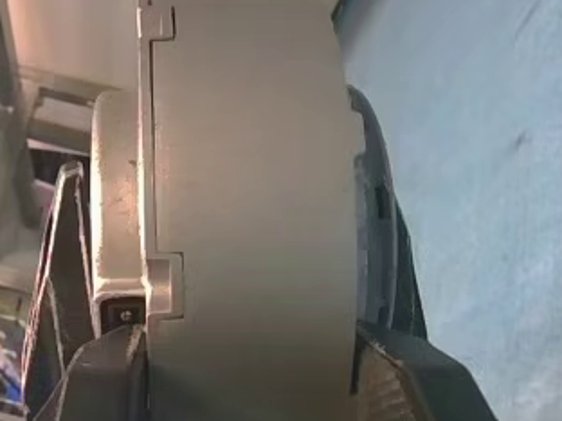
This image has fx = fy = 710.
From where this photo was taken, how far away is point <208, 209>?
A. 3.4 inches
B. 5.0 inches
A.
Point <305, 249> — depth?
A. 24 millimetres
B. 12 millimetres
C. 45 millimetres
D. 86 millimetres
D.
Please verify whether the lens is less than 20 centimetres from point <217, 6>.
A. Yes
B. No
A.
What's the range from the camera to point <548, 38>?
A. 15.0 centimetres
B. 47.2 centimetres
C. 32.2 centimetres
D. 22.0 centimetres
C.
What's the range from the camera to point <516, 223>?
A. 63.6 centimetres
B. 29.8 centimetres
B.
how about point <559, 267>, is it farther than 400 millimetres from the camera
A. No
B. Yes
A.
